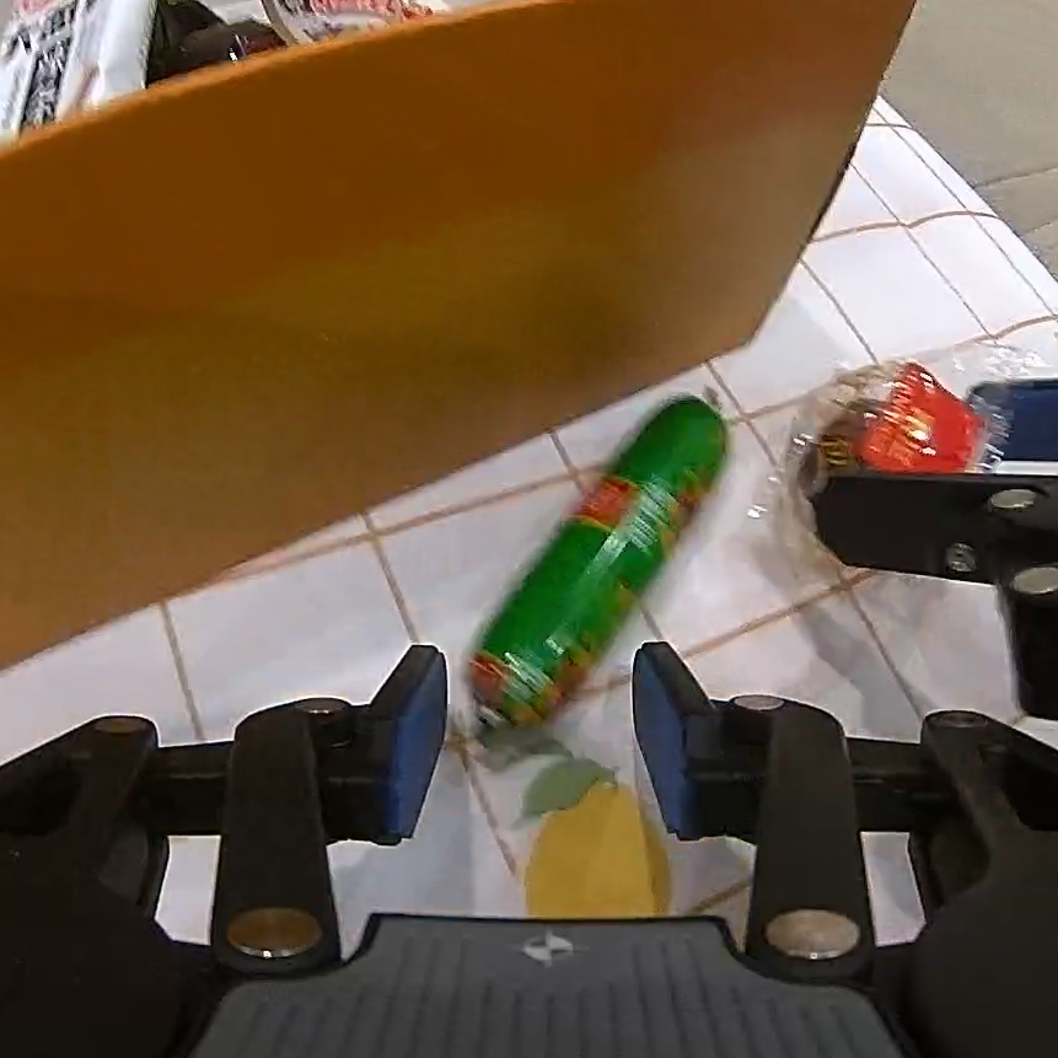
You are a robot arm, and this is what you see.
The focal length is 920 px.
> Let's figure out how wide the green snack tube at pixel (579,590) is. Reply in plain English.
From the image, the width of the green snack tube at pixel (579,590) is estimated at 0.8 in.
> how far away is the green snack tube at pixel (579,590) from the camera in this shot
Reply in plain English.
The green snack tube at pixel (579,590) lies at roughly 6.7 in from the camera.
